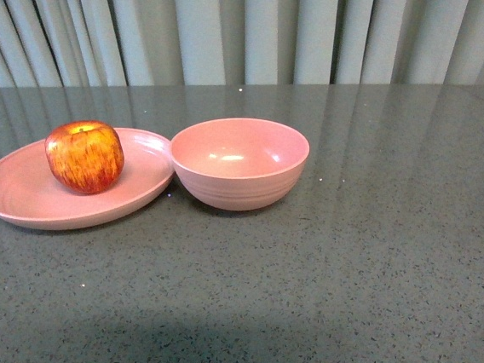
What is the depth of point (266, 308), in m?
0.23
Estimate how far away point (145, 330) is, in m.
0.22
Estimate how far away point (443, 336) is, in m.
0.21
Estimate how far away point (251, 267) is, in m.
0.27
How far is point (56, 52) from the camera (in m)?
0.68
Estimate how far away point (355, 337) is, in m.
0.21
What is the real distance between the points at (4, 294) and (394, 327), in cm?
27.6
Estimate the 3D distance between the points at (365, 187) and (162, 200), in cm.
21.9
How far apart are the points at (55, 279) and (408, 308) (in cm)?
26.0
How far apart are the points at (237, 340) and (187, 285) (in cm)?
5.9
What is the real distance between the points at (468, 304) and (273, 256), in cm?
14.1
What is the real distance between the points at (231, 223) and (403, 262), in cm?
14.9
